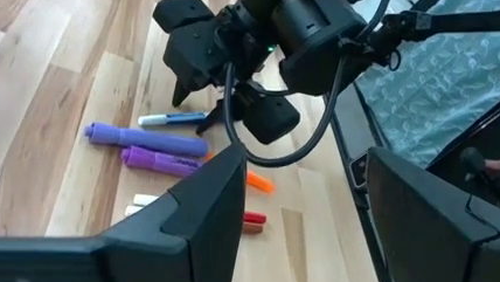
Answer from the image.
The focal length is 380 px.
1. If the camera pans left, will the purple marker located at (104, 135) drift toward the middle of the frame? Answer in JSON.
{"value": "yes"}
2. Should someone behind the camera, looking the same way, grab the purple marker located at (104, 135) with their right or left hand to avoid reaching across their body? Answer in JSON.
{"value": "left"}
